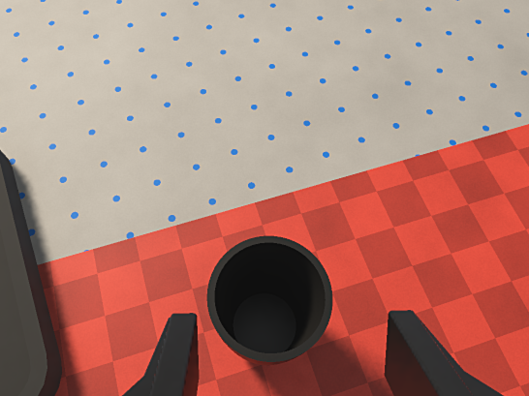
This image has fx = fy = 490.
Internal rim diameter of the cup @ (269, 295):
1.6 inches
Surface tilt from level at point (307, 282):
86 degrees
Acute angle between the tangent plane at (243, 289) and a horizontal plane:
84 degrees
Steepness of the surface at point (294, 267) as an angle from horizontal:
86 degrees
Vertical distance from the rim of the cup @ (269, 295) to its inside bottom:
2.4 inches
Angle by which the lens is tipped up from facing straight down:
24 degrees
